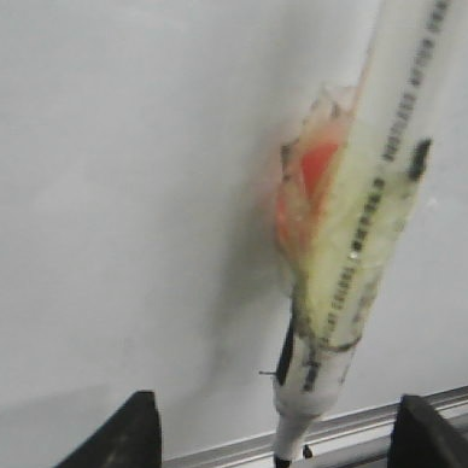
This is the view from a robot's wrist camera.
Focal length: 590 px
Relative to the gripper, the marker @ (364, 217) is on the right.
